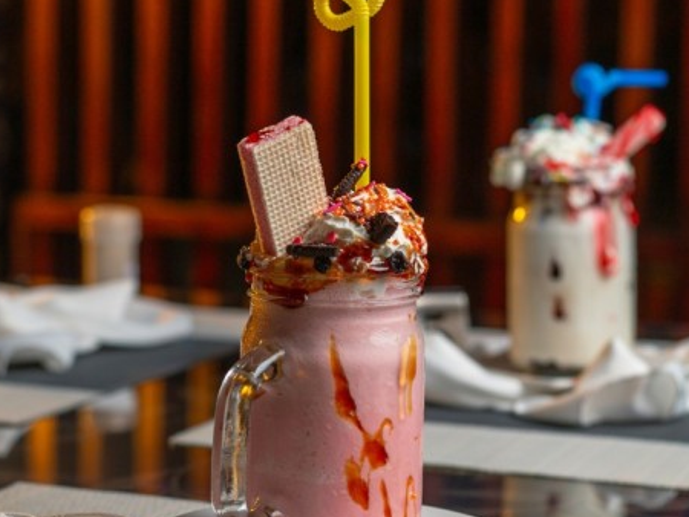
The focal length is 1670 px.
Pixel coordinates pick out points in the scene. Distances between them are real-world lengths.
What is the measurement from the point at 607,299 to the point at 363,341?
30.1 inches

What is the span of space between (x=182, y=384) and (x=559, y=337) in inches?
15.2

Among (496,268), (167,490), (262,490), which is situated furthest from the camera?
(496,268)

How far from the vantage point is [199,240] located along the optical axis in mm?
3452

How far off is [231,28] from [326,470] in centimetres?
310

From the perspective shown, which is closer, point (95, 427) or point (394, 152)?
point (95, 427)

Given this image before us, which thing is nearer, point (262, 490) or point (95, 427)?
point (262, 490)

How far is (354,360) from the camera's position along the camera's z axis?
96cm

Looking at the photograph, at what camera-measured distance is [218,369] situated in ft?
5.90

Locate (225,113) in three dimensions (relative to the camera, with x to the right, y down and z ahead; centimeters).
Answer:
(-27, -33, 377)

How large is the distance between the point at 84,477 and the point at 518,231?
0.58m

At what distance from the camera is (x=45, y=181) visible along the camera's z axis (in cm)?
354

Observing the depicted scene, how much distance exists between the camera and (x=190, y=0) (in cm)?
373

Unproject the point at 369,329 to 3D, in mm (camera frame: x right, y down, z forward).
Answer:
(15, 41, 964)

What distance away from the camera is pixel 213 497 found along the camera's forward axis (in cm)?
93

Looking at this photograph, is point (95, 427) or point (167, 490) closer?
point (167, 490)

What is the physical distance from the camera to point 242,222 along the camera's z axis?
3344mm

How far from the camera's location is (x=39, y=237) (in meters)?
3.56

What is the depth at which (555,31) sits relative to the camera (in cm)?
318

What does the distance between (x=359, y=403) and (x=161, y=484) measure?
36 cm

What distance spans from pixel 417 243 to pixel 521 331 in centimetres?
75

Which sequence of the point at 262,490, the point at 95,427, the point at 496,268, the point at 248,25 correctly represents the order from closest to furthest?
the point at 262,490
the point at 95,427
the point at 496,268
the point at 248,25

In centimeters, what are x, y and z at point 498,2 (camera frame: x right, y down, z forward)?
(29, -49, 320)
